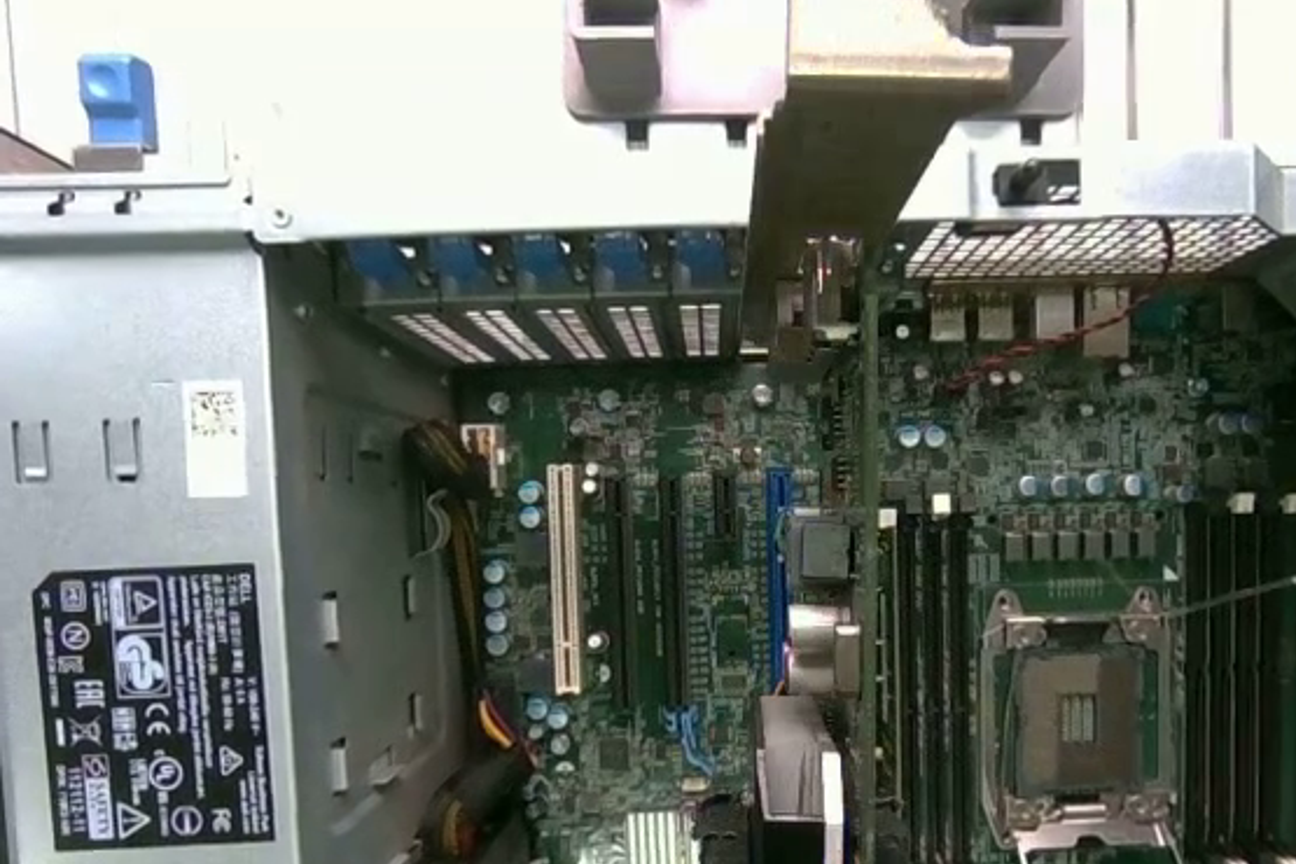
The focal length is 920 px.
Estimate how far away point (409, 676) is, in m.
0.29
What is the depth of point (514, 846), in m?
0.33
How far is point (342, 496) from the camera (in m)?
0.24
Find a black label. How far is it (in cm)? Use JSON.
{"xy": [148, 655], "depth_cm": 20.6}
